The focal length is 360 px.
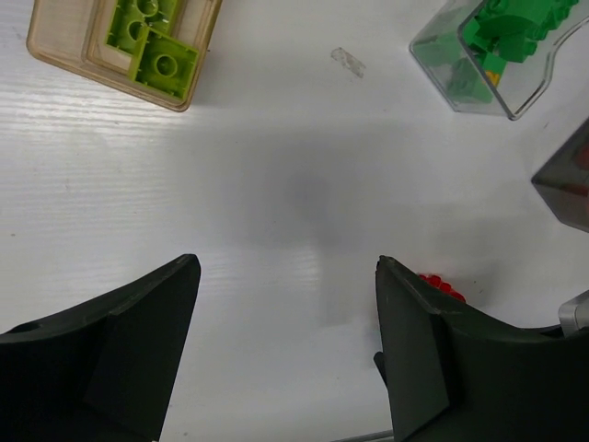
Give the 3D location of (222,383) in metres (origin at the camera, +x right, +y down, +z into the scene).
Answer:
(-0.068, 0.150, 0.339)

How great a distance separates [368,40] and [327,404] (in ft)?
1.135

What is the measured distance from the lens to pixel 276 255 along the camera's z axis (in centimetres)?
31.1

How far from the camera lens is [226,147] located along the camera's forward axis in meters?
0.274

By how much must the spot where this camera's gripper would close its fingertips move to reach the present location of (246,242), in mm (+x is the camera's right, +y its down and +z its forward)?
(-34, -1, 152)

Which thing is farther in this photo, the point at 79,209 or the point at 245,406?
the point at 245,406

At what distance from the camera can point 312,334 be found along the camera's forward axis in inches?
13.59

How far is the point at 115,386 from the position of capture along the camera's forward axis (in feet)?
0.278

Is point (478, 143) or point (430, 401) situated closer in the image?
point (430, 401)

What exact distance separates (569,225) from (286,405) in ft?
1.116

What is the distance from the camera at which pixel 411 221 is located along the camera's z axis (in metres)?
0.333

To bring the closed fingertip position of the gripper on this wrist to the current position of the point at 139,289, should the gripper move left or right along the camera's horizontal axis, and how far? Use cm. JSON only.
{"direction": "left", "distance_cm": 3.8}

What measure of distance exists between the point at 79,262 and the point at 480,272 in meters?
0.370

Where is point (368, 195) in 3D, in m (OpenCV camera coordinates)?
(0.064, -0.025, 0.314)

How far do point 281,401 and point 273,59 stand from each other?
31.4 centimetres

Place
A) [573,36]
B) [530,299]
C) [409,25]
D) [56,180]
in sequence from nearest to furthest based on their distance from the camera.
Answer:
[56,180], [409,25], [573,36], [530,299]

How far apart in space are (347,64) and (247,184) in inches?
4.73

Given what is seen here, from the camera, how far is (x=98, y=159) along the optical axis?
0.256 meters

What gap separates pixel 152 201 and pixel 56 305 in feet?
0.371

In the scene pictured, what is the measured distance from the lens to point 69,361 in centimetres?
6.8

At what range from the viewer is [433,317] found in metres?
0.082

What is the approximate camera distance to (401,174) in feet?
1.035

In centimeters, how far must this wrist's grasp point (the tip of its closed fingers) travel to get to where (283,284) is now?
17.6

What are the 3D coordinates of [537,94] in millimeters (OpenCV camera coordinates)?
(169, -91, 249)

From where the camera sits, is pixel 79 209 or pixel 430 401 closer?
pixel 430 401

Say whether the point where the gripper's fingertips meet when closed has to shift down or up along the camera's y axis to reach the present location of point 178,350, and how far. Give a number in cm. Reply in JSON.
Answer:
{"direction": "down", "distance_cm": 2.7}

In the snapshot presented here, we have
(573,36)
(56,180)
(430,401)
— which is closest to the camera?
(430,401)
